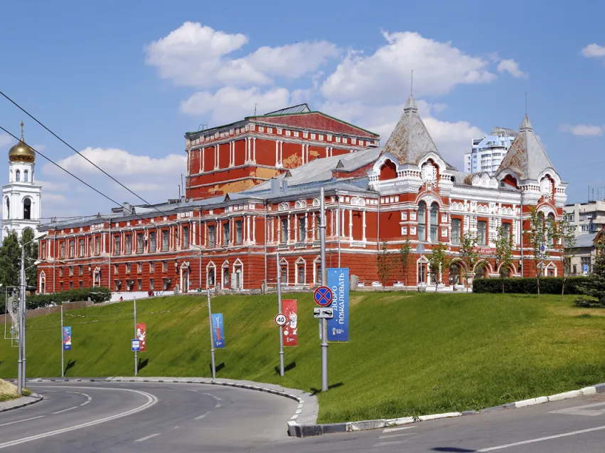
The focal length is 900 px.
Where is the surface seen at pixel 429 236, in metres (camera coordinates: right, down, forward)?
(11.26, 0.86, 79.62)

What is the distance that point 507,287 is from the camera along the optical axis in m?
60.4

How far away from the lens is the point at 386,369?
41519 mm

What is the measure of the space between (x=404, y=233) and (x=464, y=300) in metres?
27.5

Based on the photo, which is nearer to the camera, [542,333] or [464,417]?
[464,417]

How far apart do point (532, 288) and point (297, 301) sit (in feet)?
67.8

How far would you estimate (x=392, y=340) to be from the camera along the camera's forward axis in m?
49.6

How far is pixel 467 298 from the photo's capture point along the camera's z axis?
51.3m

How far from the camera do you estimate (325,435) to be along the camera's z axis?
1058 inches

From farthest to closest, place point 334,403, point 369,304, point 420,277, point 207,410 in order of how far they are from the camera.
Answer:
1. point 420,277
2. point 369,304
3. point 207,410
4. point 334,403

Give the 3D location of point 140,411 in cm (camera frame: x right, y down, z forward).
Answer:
(-736, 840, 4075)

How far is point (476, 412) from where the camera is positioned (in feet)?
87.9

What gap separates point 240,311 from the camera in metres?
77.3

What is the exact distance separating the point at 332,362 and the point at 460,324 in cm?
816

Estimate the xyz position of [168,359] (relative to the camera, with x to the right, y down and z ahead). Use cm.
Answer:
(-1123, 1118, 7545)

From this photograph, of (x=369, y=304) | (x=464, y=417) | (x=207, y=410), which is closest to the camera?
(x=464, y=417)

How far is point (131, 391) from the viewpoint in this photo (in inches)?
2286

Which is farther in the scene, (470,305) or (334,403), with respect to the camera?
(470,305)

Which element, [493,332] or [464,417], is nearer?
[464,417]

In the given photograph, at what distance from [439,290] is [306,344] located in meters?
18.1

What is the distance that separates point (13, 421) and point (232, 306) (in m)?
42.0

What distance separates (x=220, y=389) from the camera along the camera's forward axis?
185 feet

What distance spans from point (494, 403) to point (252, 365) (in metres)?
38.0
